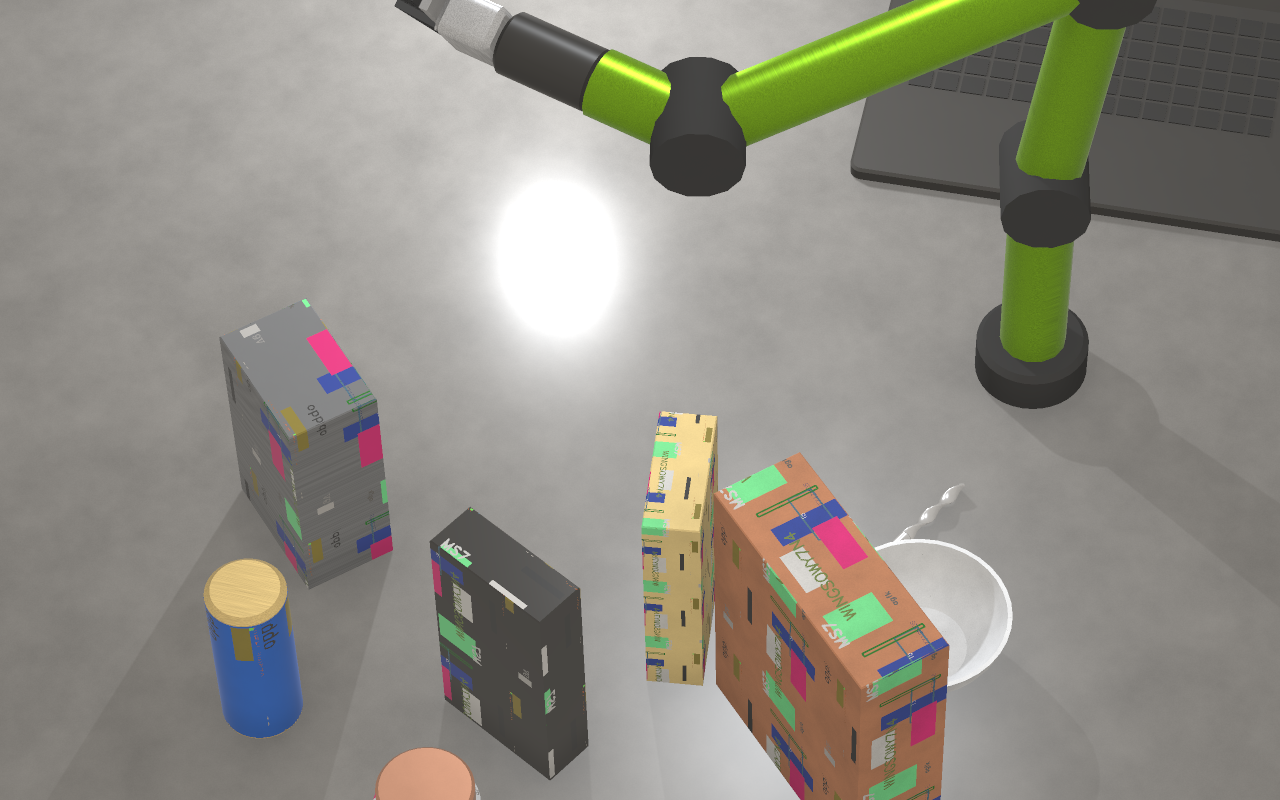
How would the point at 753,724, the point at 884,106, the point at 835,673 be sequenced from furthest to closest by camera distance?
the point at 884,106 > the point at 753,724 > the point at 835,673

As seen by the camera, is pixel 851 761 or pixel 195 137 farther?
pixel 195 137

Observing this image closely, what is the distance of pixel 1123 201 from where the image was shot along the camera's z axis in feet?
10.410

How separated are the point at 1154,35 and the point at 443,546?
0.780 m

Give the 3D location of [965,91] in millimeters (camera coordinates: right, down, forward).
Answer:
(236, -224, 3240)

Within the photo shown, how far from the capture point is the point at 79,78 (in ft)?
10.773

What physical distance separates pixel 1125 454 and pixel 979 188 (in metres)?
0.249

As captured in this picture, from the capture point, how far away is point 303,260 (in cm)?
317.0

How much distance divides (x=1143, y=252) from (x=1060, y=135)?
0.306 metres

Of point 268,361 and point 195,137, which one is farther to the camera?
point 195,137

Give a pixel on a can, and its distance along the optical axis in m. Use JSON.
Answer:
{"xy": [253, 648], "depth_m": 2.833}

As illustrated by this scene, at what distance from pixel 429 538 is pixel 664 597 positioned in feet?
0.730

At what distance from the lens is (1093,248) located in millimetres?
3162

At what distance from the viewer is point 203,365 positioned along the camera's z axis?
10.212 feet

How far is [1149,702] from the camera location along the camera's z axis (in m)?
2.920

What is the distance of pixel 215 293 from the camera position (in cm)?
315.3

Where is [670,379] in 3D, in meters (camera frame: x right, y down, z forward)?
(0.021, -0.014, 3.096)

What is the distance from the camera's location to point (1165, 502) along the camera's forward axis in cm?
302.1
